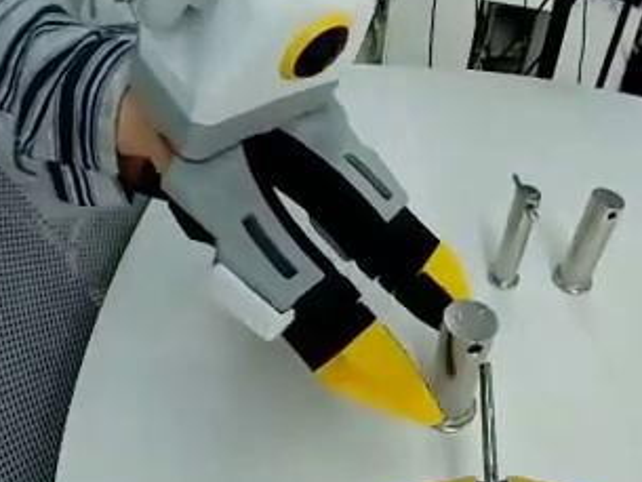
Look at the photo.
How far away does point column 573, row 274 sit from the point where this was shot? Report lengths in centimetres.

22.4 cm

How much farther into the scene does point column 457, row 59 lie than point column 188, row 320? Report lengths in centimetres.

161.4 cm

how far point column 222, row 152 from point column 188, row 320
Report lengths in centimetres.

11.6 cm

between point column 533, row 152 and point column 274, row 270 which is further from camera

point column 533, row 152

What's the camera depth reading for point column 222, row 152? Report lengths in centimetres.

15.4 cm

what is distance of point column 525, row 422 to the camera
Report lengths in centimetres.

17.3 cm

